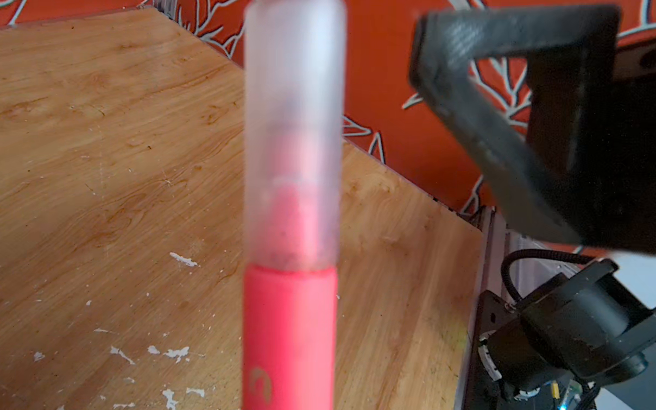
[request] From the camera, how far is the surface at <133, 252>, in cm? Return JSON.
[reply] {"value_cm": 32.4}
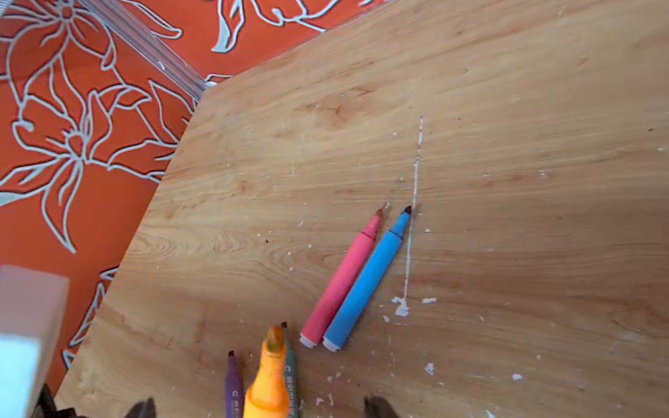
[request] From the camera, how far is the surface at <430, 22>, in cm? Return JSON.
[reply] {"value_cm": 45.7}
